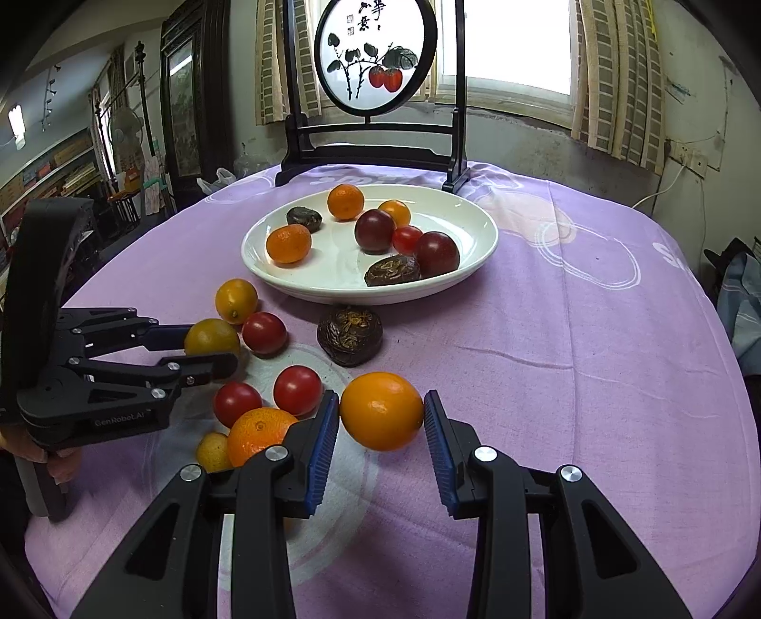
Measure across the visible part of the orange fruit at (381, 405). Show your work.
Physical span ≈ 3.3 cm
Opposite edges: (381, 371), (381, 451)
Span in pixels = 451 − 371 = 80 px
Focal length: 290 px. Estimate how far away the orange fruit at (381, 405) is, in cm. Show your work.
Depth = focal length × physical span / span in pixels = 290 × 3.3 / 80 = 12.0 cm
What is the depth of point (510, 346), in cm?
19.9
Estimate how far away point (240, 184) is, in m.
0.508
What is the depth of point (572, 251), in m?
0.285
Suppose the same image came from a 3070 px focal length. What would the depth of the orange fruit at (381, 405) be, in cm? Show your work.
Depth = focal length × physical span / span in pixels = 3070 × 3.3 / 80 = 126.6 cm
